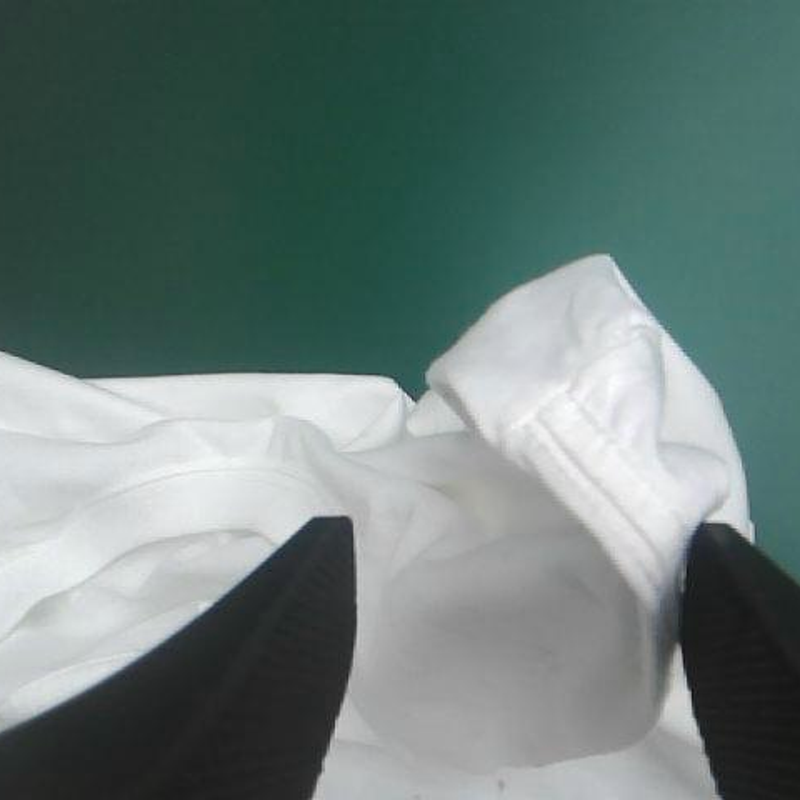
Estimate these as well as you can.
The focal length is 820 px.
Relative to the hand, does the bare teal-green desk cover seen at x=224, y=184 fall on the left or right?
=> Left
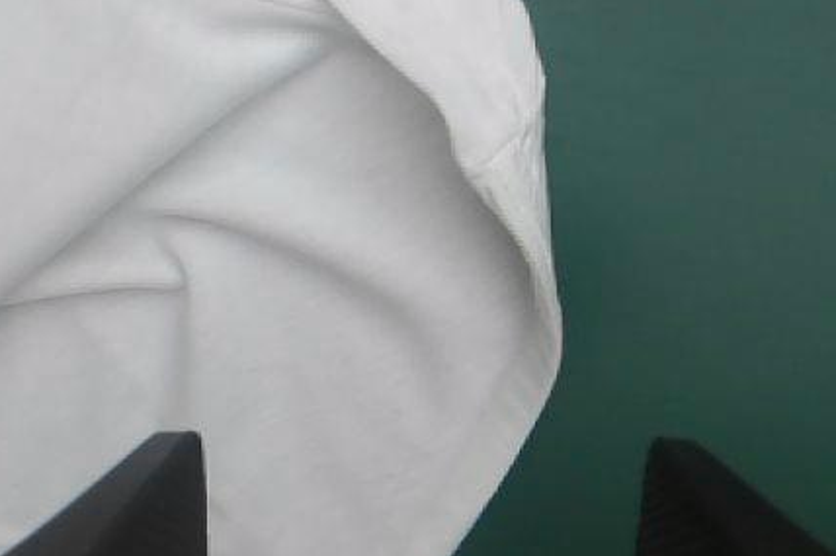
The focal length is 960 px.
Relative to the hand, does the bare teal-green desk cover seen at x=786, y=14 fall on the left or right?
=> Right
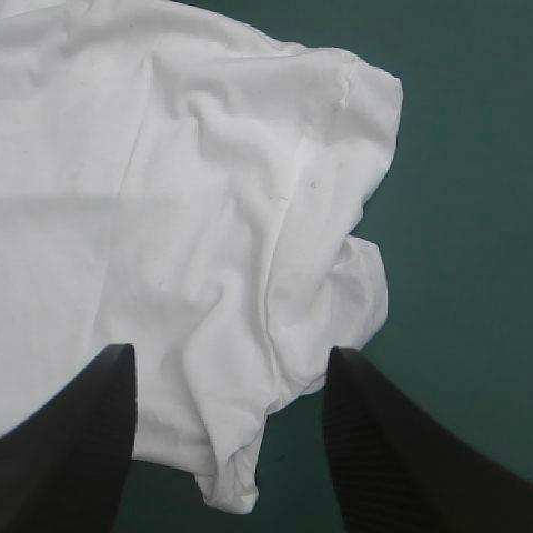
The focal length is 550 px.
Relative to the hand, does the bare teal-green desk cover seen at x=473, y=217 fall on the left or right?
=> Right
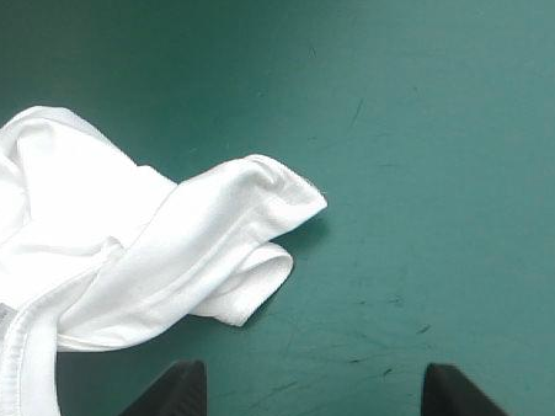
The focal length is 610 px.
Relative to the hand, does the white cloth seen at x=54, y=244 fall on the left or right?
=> Left
